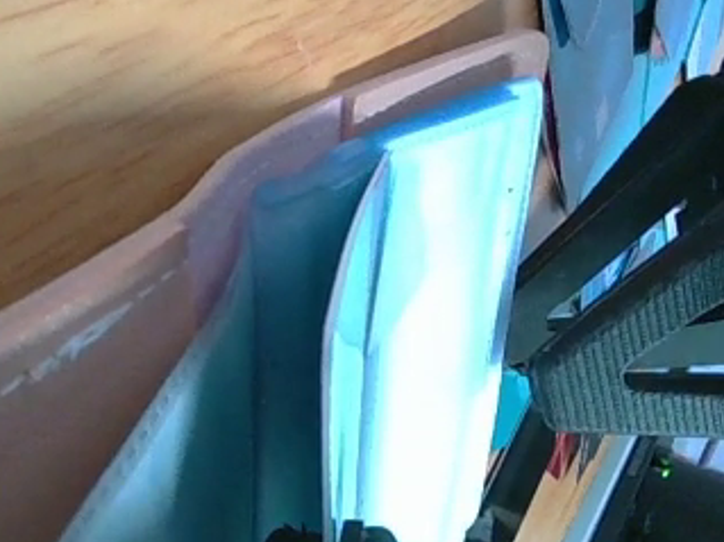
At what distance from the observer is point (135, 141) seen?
8.3 centimetres

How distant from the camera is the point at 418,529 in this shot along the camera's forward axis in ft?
0.509

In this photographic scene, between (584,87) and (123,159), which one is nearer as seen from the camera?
(123,159)

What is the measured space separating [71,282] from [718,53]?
35.8cm

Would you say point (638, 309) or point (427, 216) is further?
point (638, 309)

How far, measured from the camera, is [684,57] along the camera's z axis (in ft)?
1.036

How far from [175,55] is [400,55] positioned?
49mm

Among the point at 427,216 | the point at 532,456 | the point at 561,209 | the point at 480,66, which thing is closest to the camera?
the point at 427,216

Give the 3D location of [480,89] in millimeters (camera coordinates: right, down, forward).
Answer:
(19, -29, 141)

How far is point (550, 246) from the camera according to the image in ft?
0.616

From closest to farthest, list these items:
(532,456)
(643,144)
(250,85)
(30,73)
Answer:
(30,73) < (250,85) < (643,144) < (532,456)

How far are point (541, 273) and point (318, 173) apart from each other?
9.2 centimetres

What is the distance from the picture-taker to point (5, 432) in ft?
0.241

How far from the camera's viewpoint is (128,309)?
0.084 m

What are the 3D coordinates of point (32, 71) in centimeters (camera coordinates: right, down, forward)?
(-2.7, -1.6, 7.0)

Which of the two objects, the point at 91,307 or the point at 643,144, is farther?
the point at 643,144

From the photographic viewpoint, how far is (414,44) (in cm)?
13.0

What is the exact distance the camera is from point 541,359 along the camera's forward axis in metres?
0.160

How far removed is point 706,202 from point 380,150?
0.109 metres

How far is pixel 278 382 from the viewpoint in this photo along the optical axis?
0.350ft

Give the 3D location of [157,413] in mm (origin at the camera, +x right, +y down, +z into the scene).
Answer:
(-21, 15, 90)

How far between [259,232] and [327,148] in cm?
1.7

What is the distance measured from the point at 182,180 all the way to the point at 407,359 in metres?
0.053
